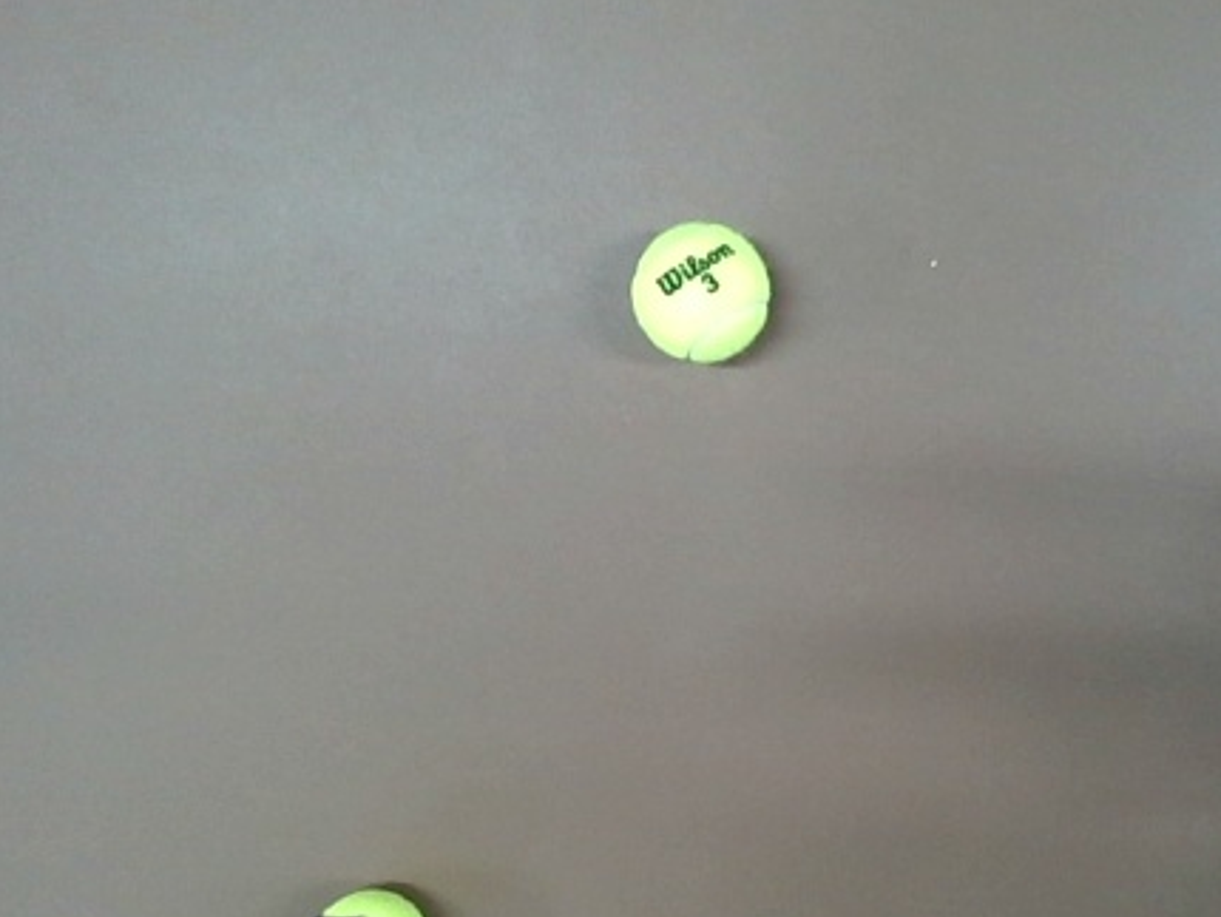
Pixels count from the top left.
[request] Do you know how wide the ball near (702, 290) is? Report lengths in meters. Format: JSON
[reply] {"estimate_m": 0.066}
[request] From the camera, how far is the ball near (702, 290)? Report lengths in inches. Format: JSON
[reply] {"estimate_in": 20.8}
